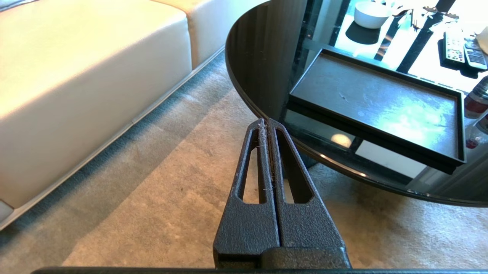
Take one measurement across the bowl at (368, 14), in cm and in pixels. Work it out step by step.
Physical size ~ 10.6 cm
Edges: (354, 12), (387, 18)
Size in pixels = sqrt((387 - 354)**2 + (18 - 12)**2) = 34 px
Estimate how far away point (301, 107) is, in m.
0.540
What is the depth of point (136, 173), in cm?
93.3
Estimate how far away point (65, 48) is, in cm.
69.2
